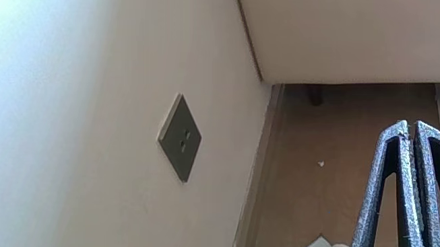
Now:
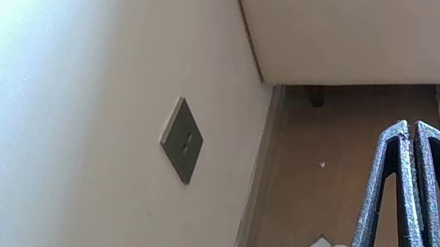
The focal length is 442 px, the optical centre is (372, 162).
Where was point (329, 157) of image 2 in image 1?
[328, 156]
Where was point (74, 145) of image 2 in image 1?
[70, 140]
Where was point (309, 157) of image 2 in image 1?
[308, 157]
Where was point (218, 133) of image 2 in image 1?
[217, 131]
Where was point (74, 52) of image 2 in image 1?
[70, 46]
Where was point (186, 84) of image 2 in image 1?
[184, 82]
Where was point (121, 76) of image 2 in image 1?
[118, 72]
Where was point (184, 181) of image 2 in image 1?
[182, 179]
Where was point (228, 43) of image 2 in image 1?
[227, 41]
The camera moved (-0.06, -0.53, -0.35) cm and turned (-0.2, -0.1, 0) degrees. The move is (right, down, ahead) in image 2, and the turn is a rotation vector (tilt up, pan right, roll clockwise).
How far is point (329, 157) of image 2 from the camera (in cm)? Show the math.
Match in image 1: (328, 156)
Lens distortion: small
Corrected for the turn = (328, 156) rotated by (0.2, 0.1, 0) degrees = (329, 154)
Disparity in y = 154 - 157 = -3 px, too small to triangulate
Depth ~ 102.6 cm
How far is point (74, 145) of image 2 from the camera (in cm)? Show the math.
Match in image 1: (70, 140)
Lens distortion: small
Corrected for the turn = (70, 140) rotated by (0.2, 0.1, 0) degrees = (71, 138)
Disparity in y = 138 - 145 = -7 px, too small to triangulate
Depth ~ 37.4 cm
